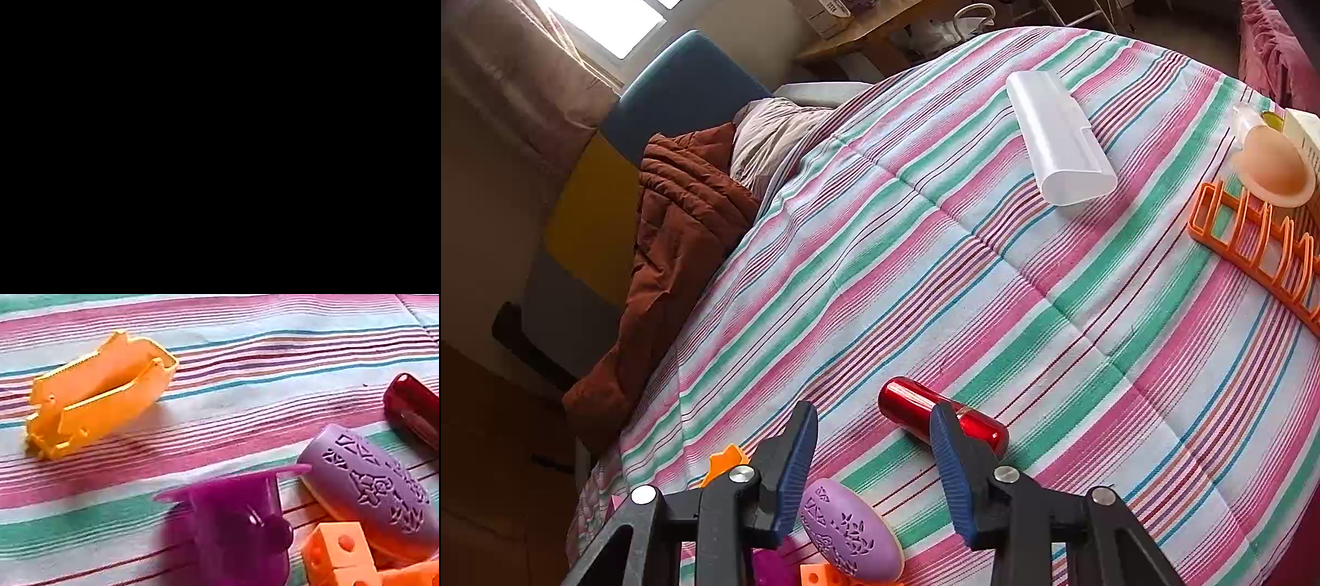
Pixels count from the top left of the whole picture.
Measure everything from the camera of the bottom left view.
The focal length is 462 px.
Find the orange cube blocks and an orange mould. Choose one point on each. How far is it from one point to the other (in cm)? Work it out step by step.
Orange cube blocks: pixel (361, 584), depth ≈ 15.7 cm
Orange mould: pixel (96, 404), depth ≈ 17.3 cm
Offset across the image ≈ 12.0 cm
Depth offset = 17.3 − 15.7 = 1.6 cm
Total distance = √(offset across the image² + depth offset²) = √(12.0² + 1.6²) = 12.1 cm
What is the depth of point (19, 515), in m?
0.168
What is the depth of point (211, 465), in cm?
19.8
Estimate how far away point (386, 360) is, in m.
0.267
